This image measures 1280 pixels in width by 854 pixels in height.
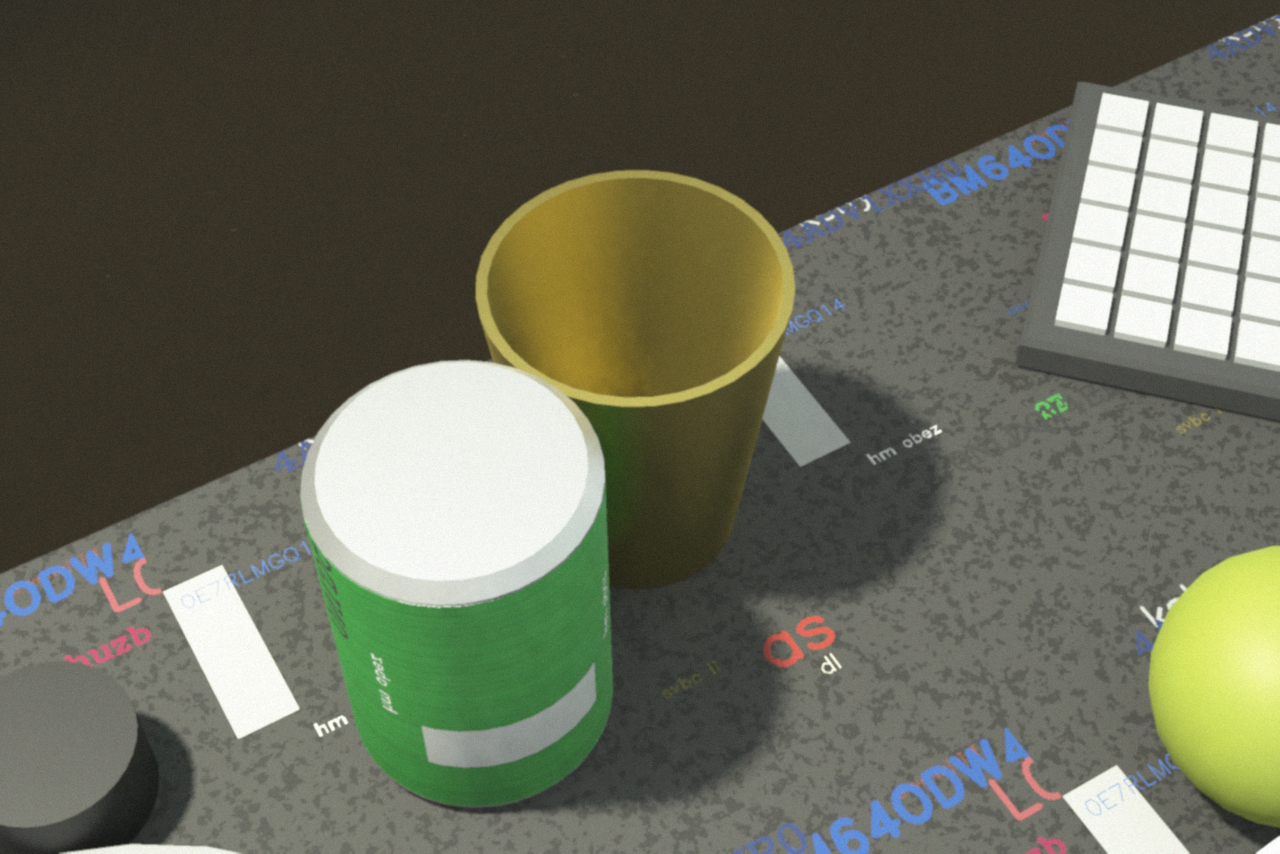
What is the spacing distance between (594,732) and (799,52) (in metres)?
0.428

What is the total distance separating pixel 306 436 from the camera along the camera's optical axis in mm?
872

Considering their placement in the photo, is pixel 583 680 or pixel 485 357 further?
pixel 485 357

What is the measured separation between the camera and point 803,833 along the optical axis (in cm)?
52.2

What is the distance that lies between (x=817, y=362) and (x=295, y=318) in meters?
0.279

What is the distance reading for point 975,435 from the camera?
607mm

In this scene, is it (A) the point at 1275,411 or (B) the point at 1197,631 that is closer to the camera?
(B) the point at 1197,631

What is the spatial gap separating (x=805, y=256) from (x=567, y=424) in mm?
207

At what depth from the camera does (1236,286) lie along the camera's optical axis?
0.626 m

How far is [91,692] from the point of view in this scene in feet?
1.700

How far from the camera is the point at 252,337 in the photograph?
80.8cm

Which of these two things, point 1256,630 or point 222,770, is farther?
point 222,770

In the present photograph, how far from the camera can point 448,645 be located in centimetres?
45.7

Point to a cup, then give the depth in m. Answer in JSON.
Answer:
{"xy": [648, 328], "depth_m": 0.572}

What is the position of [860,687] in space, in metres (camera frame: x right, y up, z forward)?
(0.063, -0.075, 0.551)

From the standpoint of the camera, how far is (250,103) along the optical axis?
71.9 cm

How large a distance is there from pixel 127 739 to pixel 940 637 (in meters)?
0.231

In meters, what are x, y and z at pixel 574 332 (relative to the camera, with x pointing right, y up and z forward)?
(-0.019, 0.028, 0.566)
